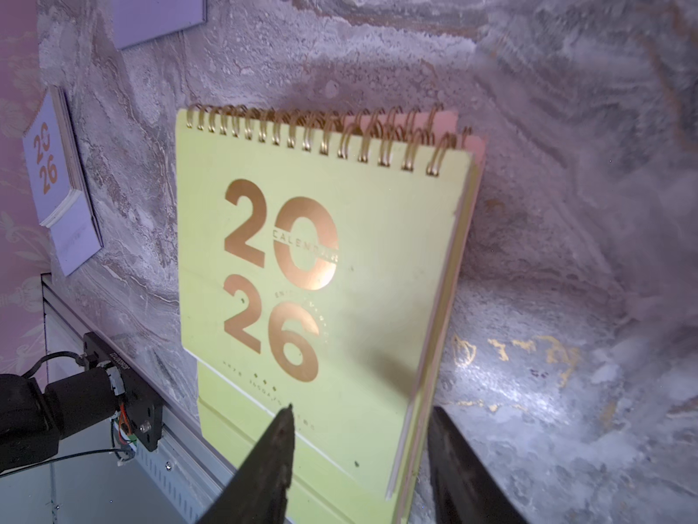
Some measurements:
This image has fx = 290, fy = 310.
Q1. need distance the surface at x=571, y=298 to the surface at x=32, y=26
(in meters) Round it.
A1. Estimated: 0.77 meters.

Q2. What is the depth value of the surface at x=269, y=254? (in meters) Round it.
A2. The camera is 0.14 meters from the surface at x=269, y=254.

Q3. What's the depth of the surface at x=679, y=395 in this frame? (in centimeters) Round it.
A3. Maybe 12 centimeters.

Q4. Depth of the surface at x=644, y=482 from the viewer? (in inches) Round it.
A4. Estimated at 5 inches.

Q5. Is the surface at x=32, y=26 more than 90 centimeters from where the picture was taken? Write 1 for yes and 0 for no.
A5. 0

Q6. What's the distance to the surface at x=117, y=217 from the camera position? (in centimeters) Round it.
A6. That's 36 centimeters.

